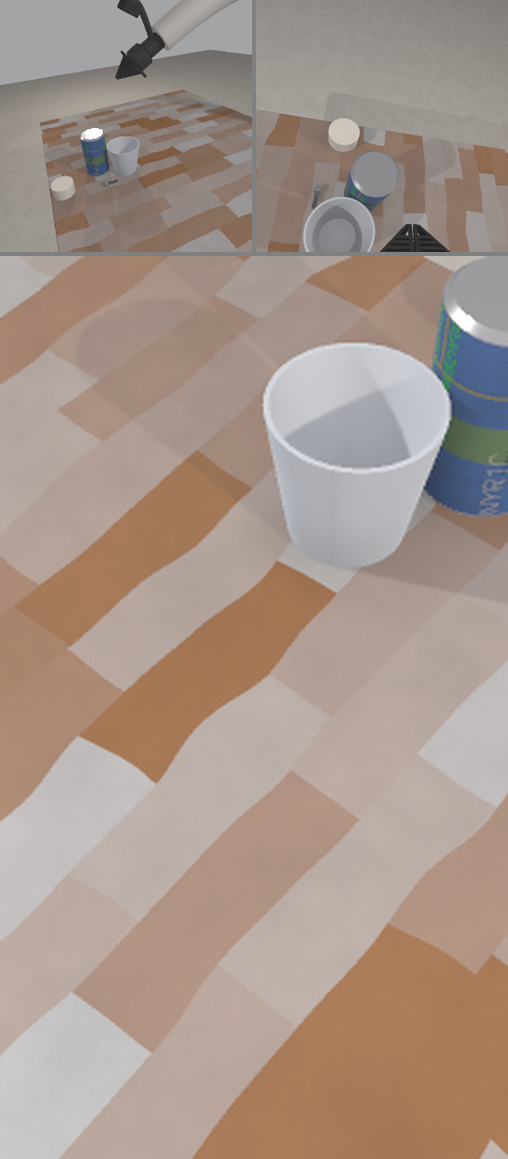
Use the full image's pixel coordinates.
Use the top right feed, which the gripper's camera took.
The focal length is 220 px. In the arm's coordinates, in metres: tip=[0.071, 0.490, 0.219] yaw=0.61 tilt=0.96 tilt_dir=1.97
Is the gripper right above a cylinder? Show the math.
Cylinder: at (344, 134)
Where the gripper would land if it went straight down: (362, 244)
Error right in the image ~ -0.045 m
Error up in the image ~ 0.184 m
Image right, in the arm's axes = (cos(yaw), sin(yaw)) = (cos(0.61), sin(0.61)) = (0.820, 0.573)
Image up, in the arm's axes = (-sin(yaw), cos(yaw)) = (-0.573, 0.820)
Move = error right * image right + error up * image up = -0.045 * (0.820, 0.573) + 0.184 * (-0.573, 0.820) = (-0.142, 0.125) m
New position = tip + move = (0.071, 0.490) + (-0.142, 0.125) = (-0.071, 0.615) m
Length of the move = sqrt((-0.142)**2 + 0.125**2) = 0.189 m
Lined up (within 0.02 m)? 0.189 >= 0.02, so no
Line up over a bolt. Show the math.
Bolt: at (316, 197)
Where the gripper would land if it went straight down: (362, 244)
Error right in the image ~ -0.077 m
Error up in the image ~ 0.072 m
Image right, in the arm's axes = (cos(yaw), sin(yaw)) = (cos(0.61), sin(0.61)) = (0.820, 0.573)
Image up, in the arm's axes = (-sin(yaw), cos(yaw)) = (-0.573, 0.820)
Move = error right * image right + error up * image up = -0.077 * (0.820, 0.573) + 0.072 * (-0.573, 0.820) = (-0.104, 0.015) m
New position = tip + move = (0.071, 0.490) + (-0.104, 0.015) = (-0.033, 0.505) m
Length of the move = sqrt((-0.104)**2 + 0.015**2) = 0.105 m
Lined up to begin with (within 0.02 m)? 0.105 >= 0.02, so no
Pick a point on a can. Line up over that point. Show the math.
Can: at (371, 178)
Where the gripper would land if it went straight down: (362, 244)
Error right in the image ~ -0.005 m (as if seen from straight overhead; perspective puts the point's pixel right of the landing spot)
Error up in the image ~ 0.075 m
Image right, in the arm's axes = (cos(yaw), sin(yaw)) = (cos(0.61), sin(0.61)) = (0.820, 0.573)
Image up, in the arm's axes = (-sin(yaw), cos(yaw)) = (-0.573, 0.820)
Move = error right * image right + error up * image up = -0.005 * (0.820, 0.573) + 0.075 * (-0.573, 0.820) = (-0.047, 0.059) m
New position = tip + move = (0.071, 0.490) + (-0.047, 0.059) = (0.024, 0.549) m
Length of the move = sqrt((-0.047)**2 + 0.059**2) = 0.075 m
Lined up to begin with (within 0.02 m)? 0.075 >= 0.02, so no
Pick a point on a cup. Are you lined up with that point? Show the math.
Cup: at (339, 234)
Where the gripper would land if it went straight down: (362, 244)
Error right in the image ~ -0.032 m
Error up in the image ~ 0.017 m
Image right, in the arm's axes = (cos(yaw), sin(yaw)) = (cos(0.61), sin(0.61)) = (0.820, 0.573)
Image up, in the arm's axes = (-sin(yaw), cos(yaw)) = (-0.573, 0.820)
Move = error right * image right + error up * image up = -0.032 * (0.820, 0.573) + 0.017 * (-0.573, 0.820) = (-0.036, -0.004) m
New position = tip + move = (0.071, 0.490) + (-0.036, -0.004) = (0.035, 0.486) m
Length of the move = sqrt((-0.036)**2 + (-0.004)**2) = 0.036 m
Lined up (within 0.02 m)? 0.036 >= 0.02, so no
